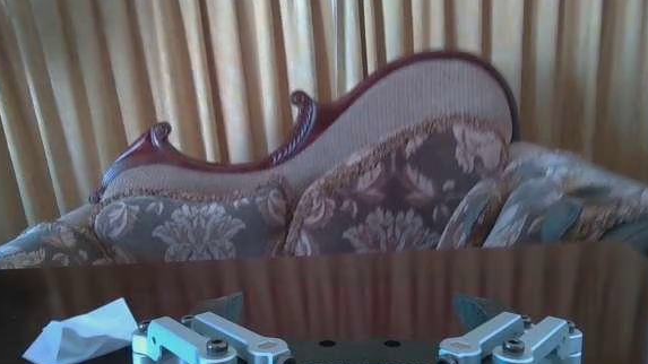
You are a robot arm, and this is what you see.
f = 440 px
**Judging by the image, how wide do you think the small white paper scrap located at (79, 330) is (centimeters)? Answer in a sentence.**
It's about 3.9 centimeters across.

